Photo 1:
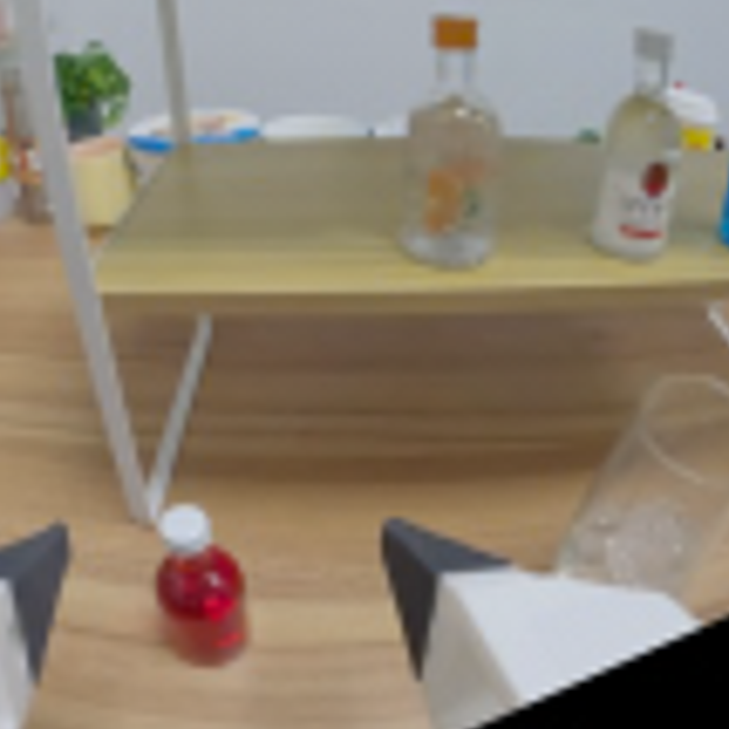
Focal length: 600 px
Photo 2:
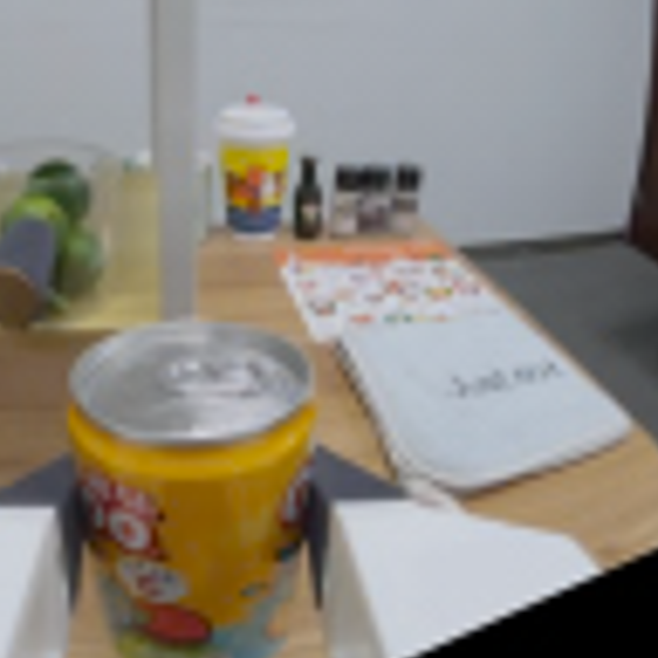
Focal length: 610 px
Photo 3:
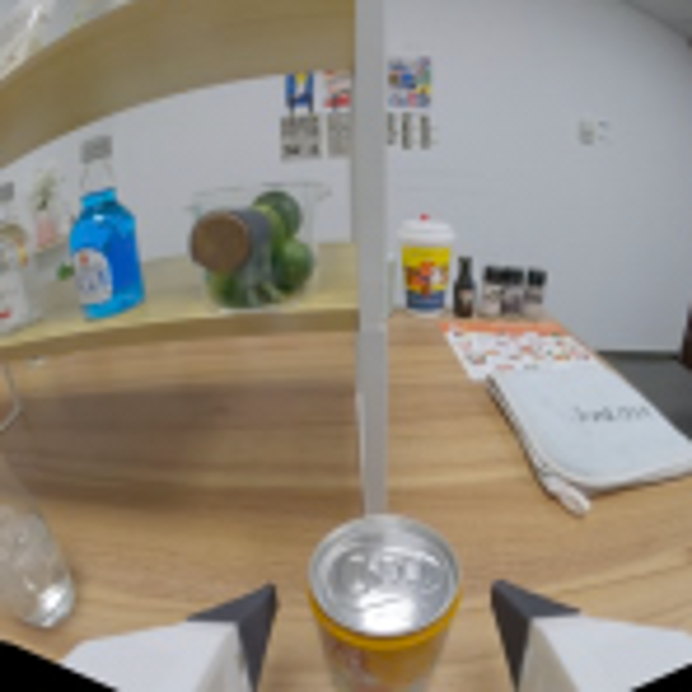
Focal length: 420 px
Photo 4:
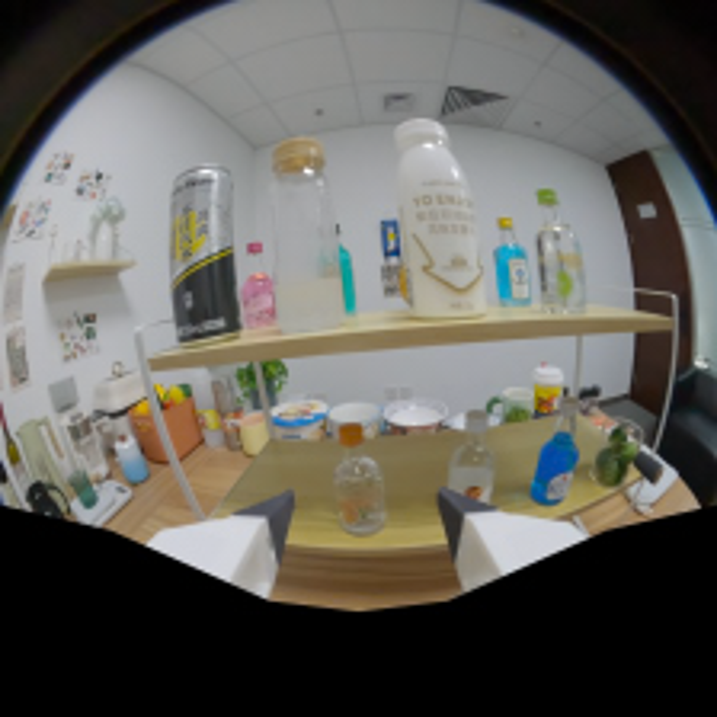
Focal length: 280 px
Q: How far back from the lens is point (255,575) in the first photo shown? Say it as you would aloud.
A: thirty centimetres
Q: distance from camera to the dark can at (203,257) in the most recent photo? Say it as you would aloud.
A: sixteen centimetres
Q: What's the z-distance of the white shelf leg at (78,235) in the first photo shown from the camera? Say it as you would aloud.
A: twenty centimetres
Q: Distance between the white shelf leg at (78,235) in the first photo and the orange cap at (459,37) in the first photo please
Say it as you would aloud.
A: sixteen centimetres
